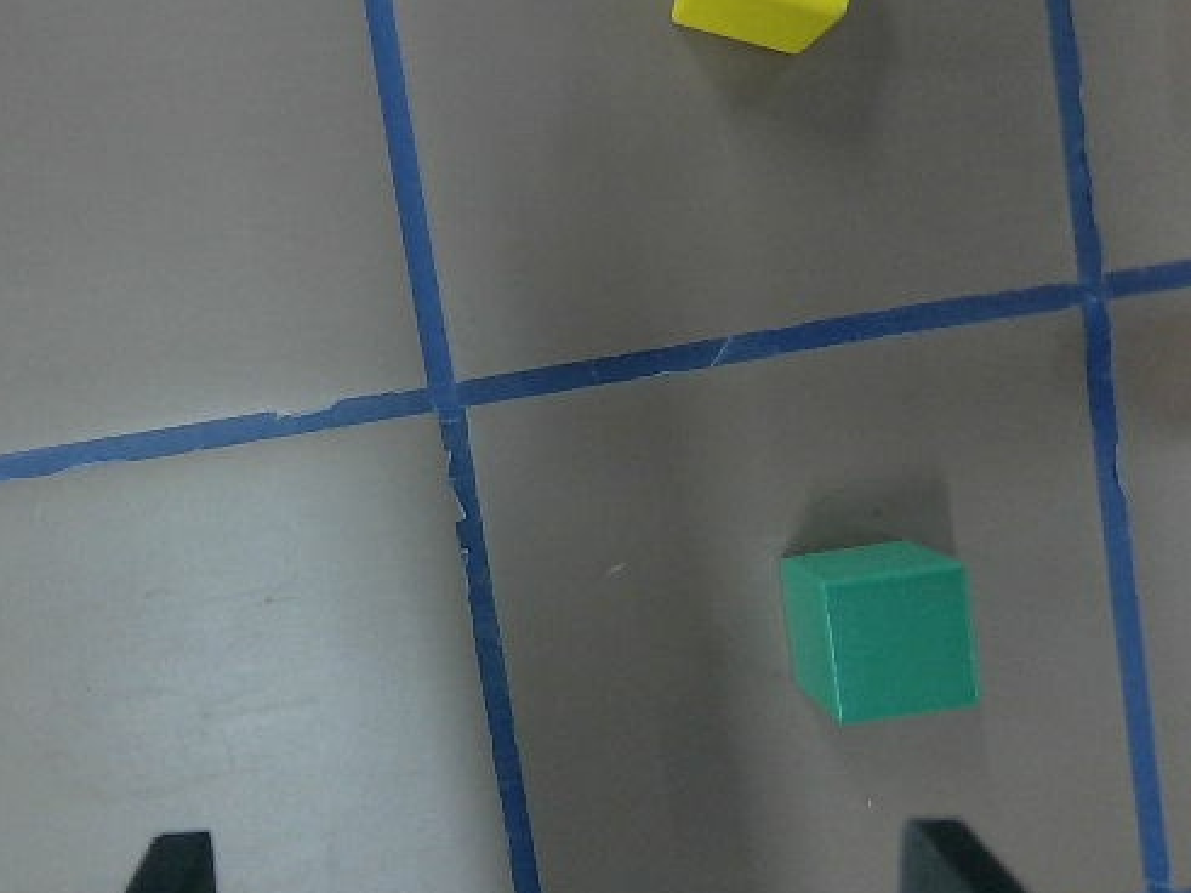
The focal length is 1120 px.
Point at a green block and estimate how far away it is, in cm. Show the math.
Location: (879, 620)
Edge pixels: (792, 642), (968, 619)
Size in the image = sqrt((968 - 792)^2 + (642 - 619)^2) = 177 px
Actual size: about 5.9 cm
Distance = focal length * actual size / size in the image = 1120 * 5.9 / 177 = 37.3 cm
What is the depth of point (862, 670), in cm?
36.8
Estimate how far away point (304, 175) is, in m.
0.405
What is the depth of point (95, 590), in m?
0.416
